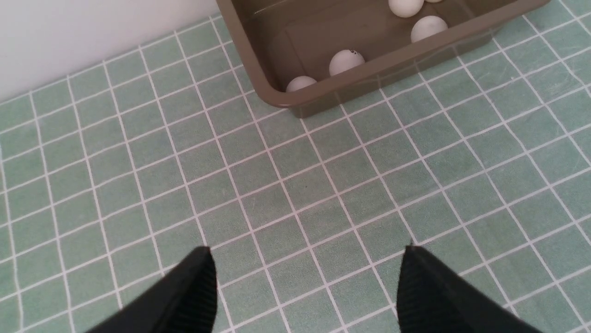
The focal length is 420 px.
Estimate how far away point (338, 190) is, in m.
0.429
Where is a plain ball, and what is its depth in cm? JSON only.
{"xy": [430, 26], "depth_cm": 44.4}
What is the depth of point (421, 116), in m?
0.451
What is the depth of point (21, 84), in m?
0.512
